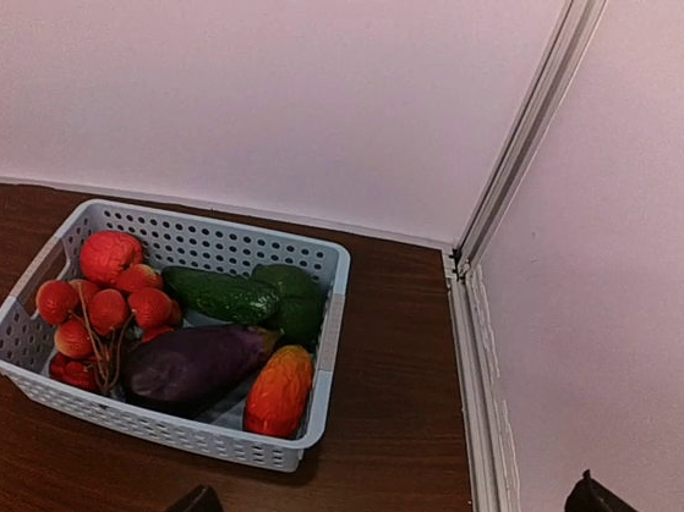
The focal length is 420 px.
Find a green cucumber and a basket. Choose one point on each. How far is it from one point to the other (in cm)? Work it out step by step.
Green cucumber: pixel (228, 298), depth ≈ 34.4 cm
Basket: pixel (176, 238), depth ≈ 38.7 cm
Offset across the image ≈ 9.9 cm
Depth offset = 38.7 - 34.4 = 4.3 cm
Total distance = sqrt(offset across the image^2 + depth offset^2) = sqrt(9.9^2 + 4.3^2) = 10.8 cm
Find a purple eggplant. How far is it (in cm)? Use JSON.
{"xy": [179, 373], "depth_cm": 28.2}
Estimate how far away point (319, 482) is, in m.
0.32
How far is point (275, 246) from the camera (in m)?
0.40
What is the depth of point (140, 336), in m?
0.32
